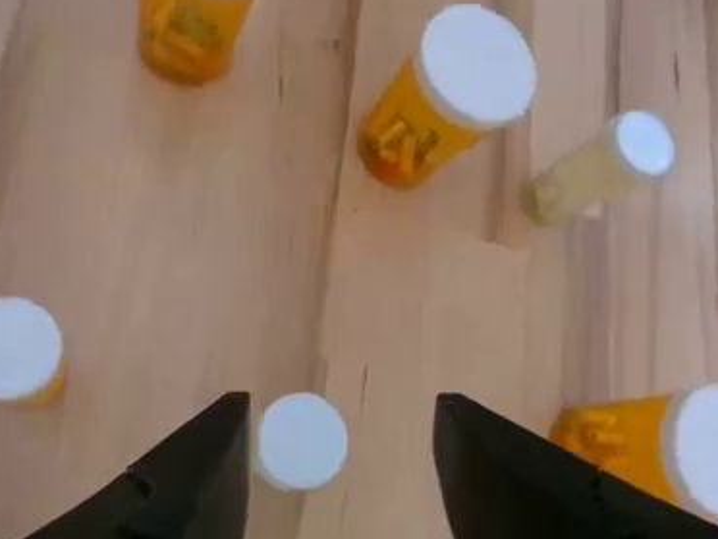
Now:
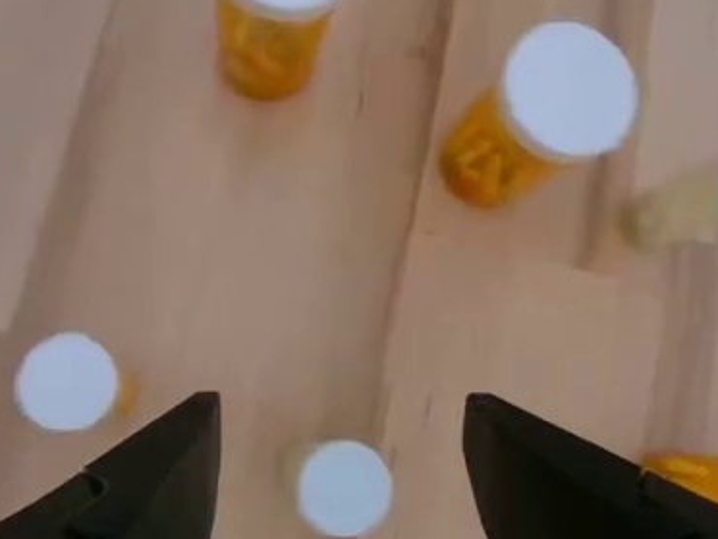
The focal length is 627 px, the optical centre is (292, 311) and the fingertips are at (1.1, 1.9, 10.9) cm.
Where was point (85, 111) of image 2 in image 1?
[1, 93]
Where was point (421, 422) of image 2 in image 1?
[359, 395]
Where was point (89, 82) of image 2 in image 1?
[4, 64]
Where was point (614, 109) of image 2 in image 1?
[518, 82]
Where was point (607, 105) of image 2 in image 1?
[512, 77]
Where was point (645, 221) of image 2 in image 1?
[545, 193]
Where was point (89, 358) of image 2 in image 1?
[33, 319]
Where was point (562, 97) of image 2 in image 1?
[472, 69]
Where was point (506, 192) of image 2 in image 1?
[421, 170]
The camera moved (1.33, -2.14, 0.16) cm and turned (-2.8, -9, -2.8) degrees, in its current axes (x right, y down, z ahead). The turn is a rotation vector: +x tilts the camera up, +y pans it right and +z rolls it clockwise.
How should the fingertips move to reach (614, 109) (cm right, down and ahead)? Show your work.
Match in image 1: (518, 82)
Lens distortion: small
Corrected for the turn = (518, 82) rotated by (2.8, 9, 2.8) degrees = (656, 43)
Parallax in y = 43 - 109 = -66 px
Pixels from centre = 43 - 311 = -268 px
Depth = (focal length · move down - pixels from centre · move ahead) / parallax = (627 · (-2.14) - (-268) · 0.16) / (-66) = (-1341.78 - (-42.88)) / (-66) = -1298.9 / (-66) = 19.7 cm
Right of the camera = (x - centre x) · depth / focal length = (614 - 292) · 19.7 / 627 = 10.1 cm
Down from the camera = (y - centre y) · depth / focal length = (109 - 311) · 19.7 / 627 = -6.3 cm
Offset = (right, down, depth) - fingertips = (10.1, -6.3, 19.7) - (1.1, 1.9, 10.9) = (9.0, -8.2, 8.8) cm
If I closed now, would that point be between the fingertips? no
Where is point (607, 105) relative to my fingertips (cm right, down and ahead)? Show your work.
Match in image 1: (512, 77)
Lens distortion: small
Corrected for the turn = (512, 77) rotated by (2.8, 9, 2.8) degrees = (650, 37)
Parallax in y = 37 - 105 = -68 px
Pixels from centre = 37 - 311 = -274 px
Depth = (focal length · move down - pixels from centre · move ahead) / parallax = (627 · (-2.14) - (-274) · 0.16) / (-68) = (-1341.78 - (-43.84)) / (-68) = -1297.94 / (-68) = 19.1 cm
Right of the camera = (x - centre x) · depth / focal length = (607 - 292) · 19.1 / 627 = 9.6 cm
Down from the camera = (y - centre y) · depth / focal length = (105 - 311) · 19.1 / 627 = -6.3 cm
Offset = (right, down, depth) - fingertips = (9.6, -6.3, 19.1) - (1.1, 1.9, 10.9) = (8.5, -8.2, 8.2) cm
If I closed now, would that point be between the fingertips? no
